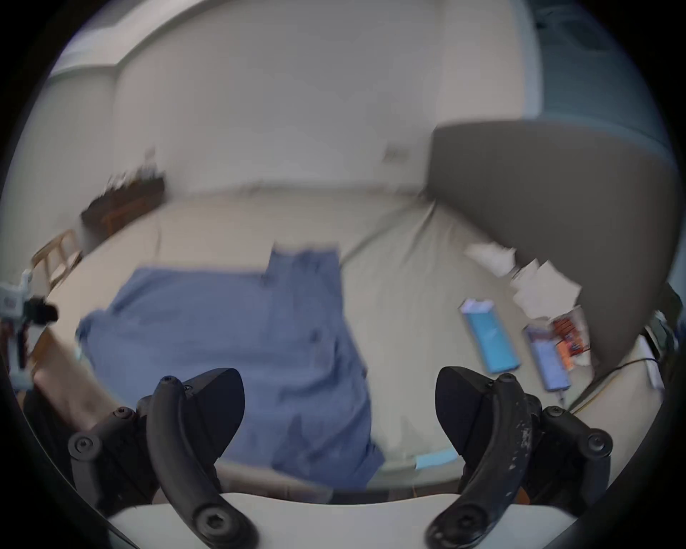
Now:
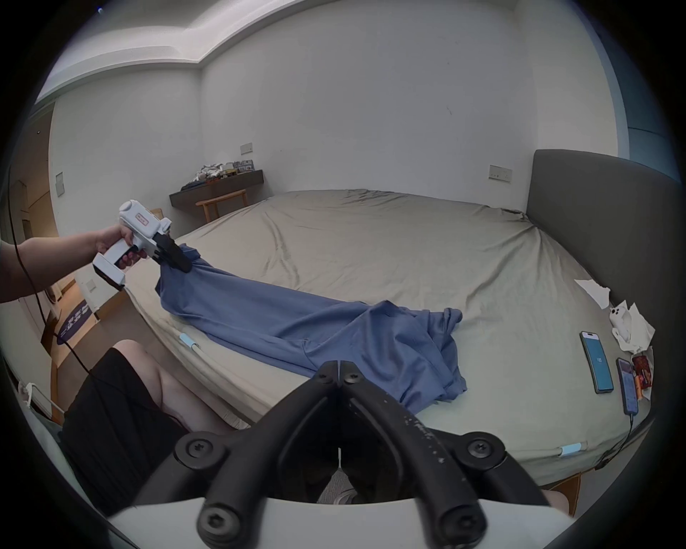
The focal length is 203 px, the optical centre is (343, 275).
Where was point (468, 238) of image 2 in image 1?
[341, 219]
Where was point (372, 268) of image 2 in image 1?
[224, 262]
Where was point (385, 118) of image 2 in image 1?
[278, 110]
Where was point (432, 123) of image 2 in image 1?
[324, 111]
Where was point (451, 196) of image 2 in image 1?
[345, 181]
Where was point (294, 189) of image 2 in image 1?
[193, 190]
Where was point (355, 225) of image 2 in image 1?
[230, 221]
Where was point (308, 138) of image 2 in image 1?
[204, 137]
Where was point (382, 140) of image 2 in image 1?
[274, 132]
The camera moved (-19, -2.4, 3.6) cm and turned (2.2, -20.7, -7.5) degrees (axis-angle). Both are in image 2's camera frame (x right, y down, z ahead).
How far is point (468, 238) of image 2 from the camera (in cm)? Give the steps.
In image 1: (341, 219)
Lens distortion: too large to triangulate
Estimated depth: about 66.2 cm
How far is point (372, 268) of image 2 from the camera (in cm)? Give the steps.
In image 1: (224, 262)
Lens distortion: too large to triangulate
Estimated depth: about 51.1 cm
